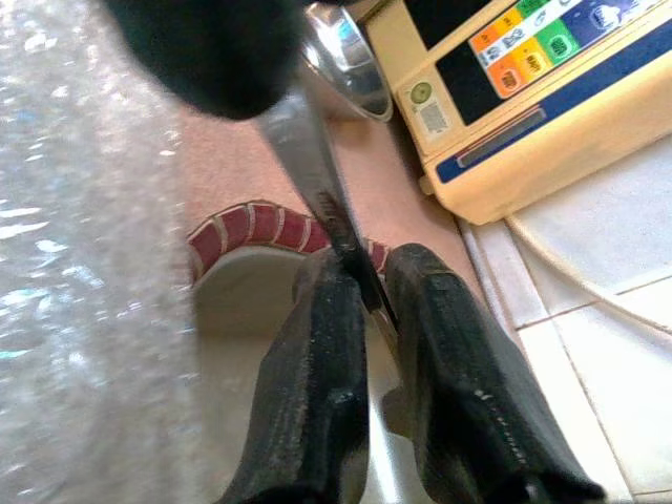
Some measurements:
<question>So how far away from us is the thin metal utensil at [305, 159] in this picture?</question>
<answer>6.5 cm</answer>
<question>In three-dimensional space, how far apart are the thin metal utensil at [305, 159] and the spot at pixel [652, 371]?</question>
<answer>43.7 cm</answer>
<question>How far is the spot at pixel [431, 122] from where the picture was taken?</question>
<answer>35.7 cm</answer>
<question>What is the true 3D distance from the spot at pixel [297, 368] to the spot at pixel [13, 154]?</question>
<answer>6.9 cm</answer>
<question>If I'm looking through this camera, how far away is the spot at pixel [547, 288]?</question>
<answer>42.9 cm</answer>
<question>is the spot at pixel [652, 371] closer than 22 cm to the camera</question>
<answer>no</answer>
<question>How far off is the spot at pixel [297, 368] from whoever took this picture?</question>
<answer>6.0 cm</answer>
